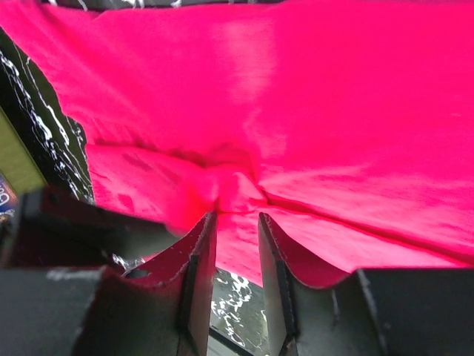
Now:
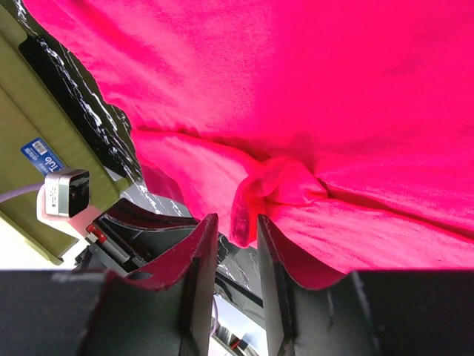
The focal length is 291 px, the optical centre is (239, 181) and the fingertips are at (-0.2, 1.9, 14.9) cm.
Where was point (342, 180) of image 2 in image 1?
[278, 188]
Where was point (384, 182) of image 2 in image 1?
[311, 189]
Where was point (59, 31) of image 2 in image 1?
[26, 43]
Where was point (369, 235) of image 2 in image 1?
[300, 237]
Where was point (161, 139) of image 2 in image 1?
[118, 153]
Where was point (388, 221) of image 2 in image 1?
[314, 223]
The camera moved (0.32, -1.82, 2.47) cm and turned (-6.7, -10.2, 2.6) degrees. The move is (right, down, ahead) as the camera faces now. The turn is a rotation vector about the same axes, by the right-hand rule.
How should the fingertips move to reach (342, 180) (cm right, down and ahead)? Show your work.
Match in image 1: (278, 188)
Lens distortion: small
Corrected for the turn = (278, 188) rotated by (6.7, 10.2, -2.6) degrees = (332, 150)
Parallax in y = 150 - 180 = -30 px
Pixels from centre = 150 - 181 = -31 px
Depth = (focal length · move down - pixels from centre · move ahead) / parallax = (291 · (-1.82) - (-31) · 2.47) / (-30) = (-529.62 - (-76.57)) / (-30) = -453.05 / (-30) = 15.1 cm
Right of the camera = (x - centre x) · depth / focal length = (342 - 239) · 15.1 / 291 = 5.3 cm
Down from the camera = (y - centre y) · depth / focal length = (180 - 181) · 15.1 / 291 = -0.1 cm
From the fingertips = (right, down, depth) - fingertips = (5.3, -0.1, 15.1) - (-0.2, 1.9, 14.9) = (5.5, -2.0, 0.2) cm
If I closed now, would that point be between the fingertips? no
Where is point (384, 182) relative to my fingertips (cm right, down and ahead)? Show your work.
Match in image 1: (311, 189)
Lens distortion: small
Corrected for the turn = (311, 189) rotated by (6.7, 10.2, -2.6) degrees = (369, 149)
Parallax in y = 149 - 182 = -33 px
Pixels from centre = 149 - 181 = -32 px
Depth = (focal length · move down - pixels from centre · move ahead) / parallax = (291 · (-1.82) - (-32) · 2.47) / (-33) = (-529.62 - (-79.04)) / (-33) = -450.58 / (-33) = 13.7 cm
Right of the camera = (x - centre x) · depth / focal length = (384 - 239) · 13.7 / 291 = 6.8 cm
Down from the camera = (y - centre y) · depth / focal length = (182 - 181) · 13.7 / 291 = 0.0 cm
From the fingertips = (right, down, depth) - fingertips = (6.8, 0.0, 13.7) - (-0.2, 1.9, 14.9) = (7.0, -1.9, -1.2) cm
If I closed now, would that point be between the fingertips? no
